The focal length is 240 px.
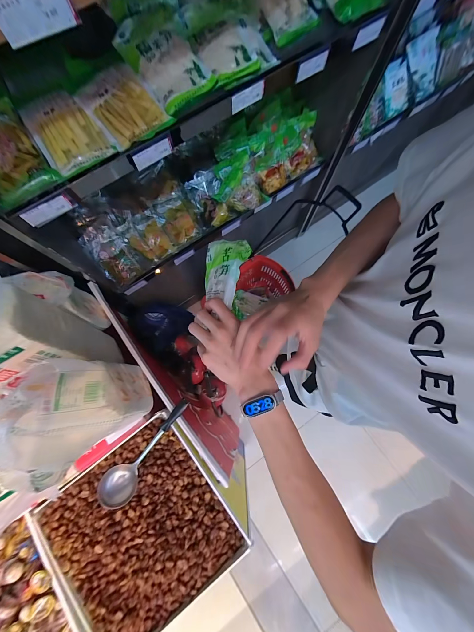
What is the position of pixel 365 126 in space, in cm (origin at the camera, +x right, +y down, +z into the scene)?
(56.5, -83.4, 104.1)

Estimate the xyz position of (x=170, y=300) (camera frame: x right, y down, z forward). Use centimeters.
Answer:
(-38.6, -8.8, 137.5)

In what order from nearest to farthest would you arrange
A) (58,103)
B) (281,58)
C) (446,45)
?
(58,103)
(281,58)
(446,45)

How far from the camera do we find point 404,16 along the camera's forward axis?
2.115ft

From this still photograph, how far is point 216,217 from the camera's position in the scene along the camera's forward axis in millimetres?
977

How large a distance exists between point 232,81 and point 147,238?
1.858ft

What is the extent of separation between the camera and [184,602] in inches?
22.26

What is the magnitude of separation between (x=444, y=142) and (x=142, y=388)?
73.2 centimetres

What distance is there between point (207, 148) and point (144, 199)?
330 mm

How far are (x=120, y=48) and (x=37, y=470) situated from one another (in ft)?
2.795

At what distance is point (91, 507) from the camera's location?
0.607 metres

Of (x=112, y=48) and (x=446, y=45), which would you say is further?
(x=446, y=45)

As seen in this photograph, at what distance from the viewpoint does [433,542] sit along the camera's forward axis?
223mm

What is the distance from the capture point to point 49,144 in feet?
1.663

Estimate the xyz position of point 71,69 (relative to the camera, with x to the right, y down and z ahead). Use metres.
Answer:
(-0.383, -0.570, 0.549)

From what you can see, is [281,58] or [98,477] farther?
[98,477]

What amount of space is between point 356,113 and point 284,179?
31.9 centimetres

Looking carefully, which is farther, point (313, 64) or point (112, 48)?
point (313, 64)

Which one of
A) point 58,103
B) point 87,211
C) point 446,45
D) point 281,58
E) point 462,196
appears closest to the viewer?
point 462,196

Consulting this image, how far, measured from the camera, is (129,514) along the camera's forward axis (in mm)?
605

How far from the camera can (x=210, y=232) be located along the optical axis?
1000mm

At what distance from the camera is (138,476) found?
2.089 ft

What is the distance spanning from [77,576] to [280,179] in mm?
1424
